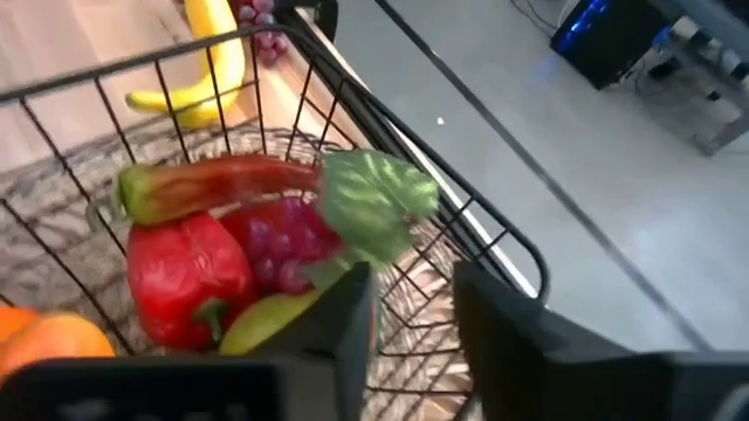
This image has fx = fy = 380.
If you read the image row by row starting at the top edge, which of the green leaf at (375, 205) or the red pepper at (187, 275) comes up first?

the green leaf

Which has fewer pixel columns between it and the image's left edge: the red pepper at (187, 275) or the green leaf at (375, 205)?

the red pepper

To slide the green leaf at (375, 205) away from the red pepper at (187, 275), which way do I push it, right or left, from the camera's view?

right

